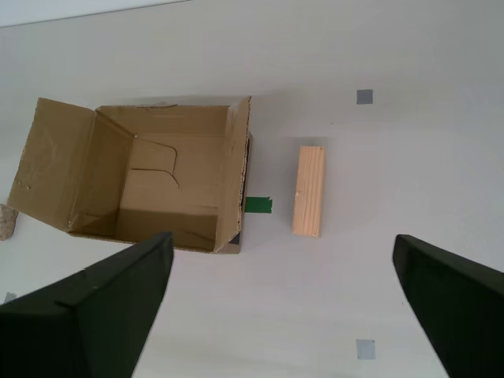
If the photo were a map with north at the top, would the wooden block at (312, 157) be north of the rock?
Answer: yes
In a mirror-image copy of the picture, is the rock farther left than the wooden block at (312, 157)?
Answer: no
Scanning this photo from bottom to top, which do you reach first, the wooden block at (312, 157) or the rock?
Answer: the rock
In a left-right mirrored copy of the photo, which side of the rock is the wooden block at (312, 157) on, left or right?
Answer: left
